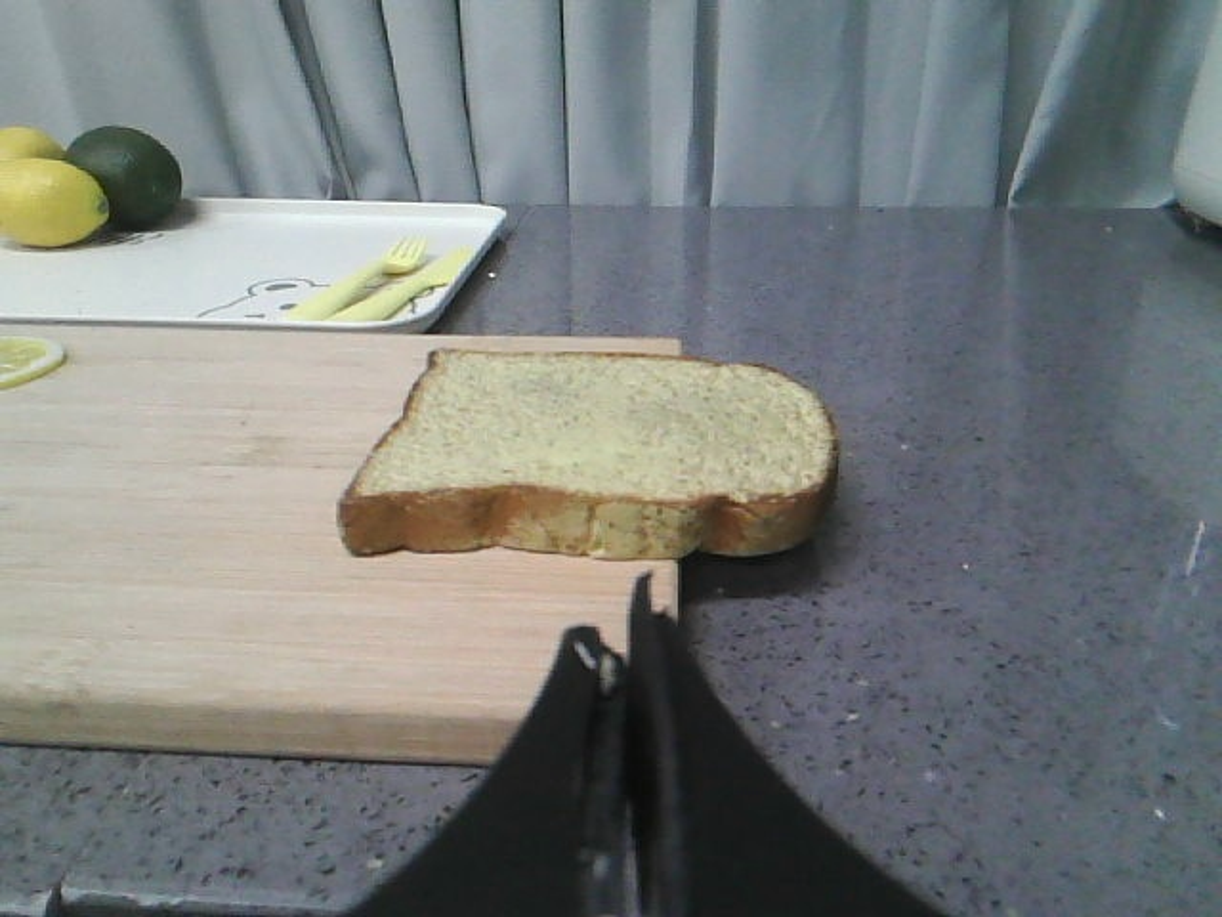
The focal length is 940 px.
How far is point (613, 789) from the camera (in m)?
0.082
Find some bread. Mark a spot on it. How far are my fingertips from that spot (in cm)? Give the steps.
Where the fingertips would meet: pixel (629, 694), depth ≈ 11.7 cm
Bread: pixel (602, 457), depth ≈ 27.9 cm
Forward = object depth − fingertip depth = 27.9 − 11.7 = 16.2 cm
Right of the fingertips ≈ -0.4 cm
Down from the fingertips ≈ -2.6 cm
Total distance = √(forward² + right² + down²) = √(16.2² + (-0.4)² + (-2.6)²) = 16.4 cm
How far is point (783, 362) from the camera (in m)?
0.444
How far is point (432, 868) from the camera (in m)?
0.066
